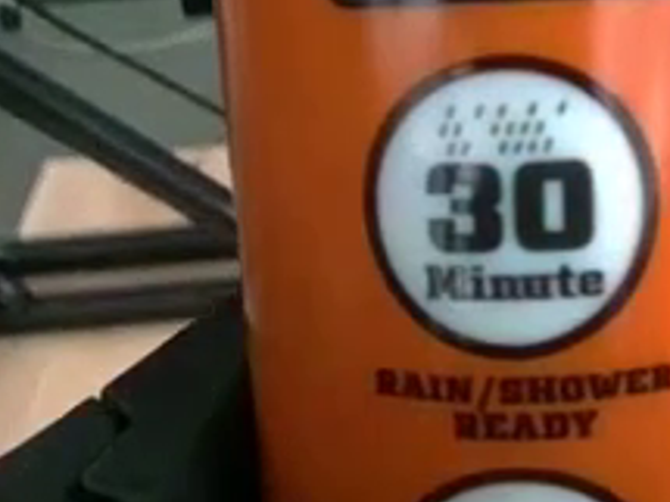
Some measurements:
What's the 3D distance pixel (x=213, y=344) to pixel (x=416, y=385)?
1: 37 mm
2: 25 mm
2
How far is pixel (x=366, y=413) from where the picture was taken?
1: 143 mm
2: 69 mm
2
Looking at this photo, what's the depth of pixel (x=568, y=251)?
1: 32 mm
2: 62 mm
2
